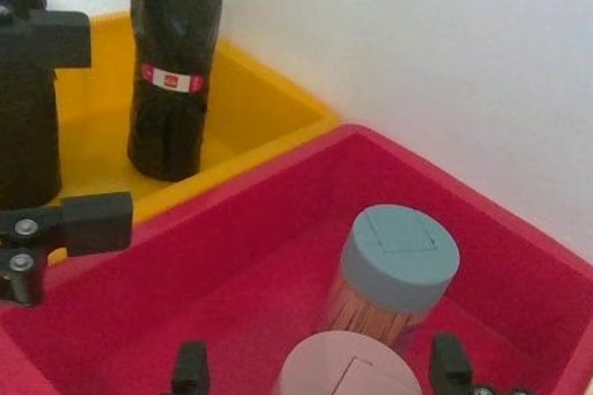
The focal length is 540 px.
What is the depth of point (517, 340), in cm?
29.0
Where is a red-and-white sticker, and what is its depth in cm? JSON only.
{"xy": [172, 81], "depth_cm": 26.8}
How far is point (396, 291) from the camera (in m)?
0.212
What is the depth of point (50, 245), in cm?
12.6
